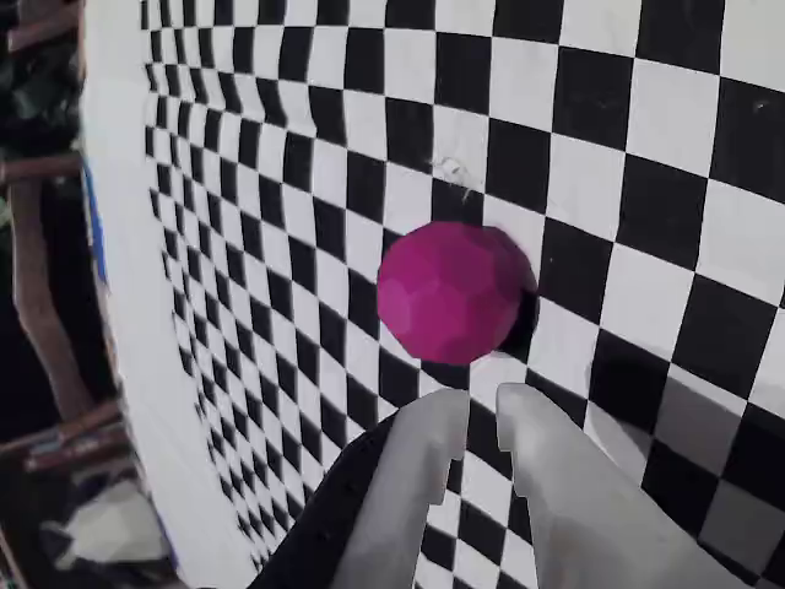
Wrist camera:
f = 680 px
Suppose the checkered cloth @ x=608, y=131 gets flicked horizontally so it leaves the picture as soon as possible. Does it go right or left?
right
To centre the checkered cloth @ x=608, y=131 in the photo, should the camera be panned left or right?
right
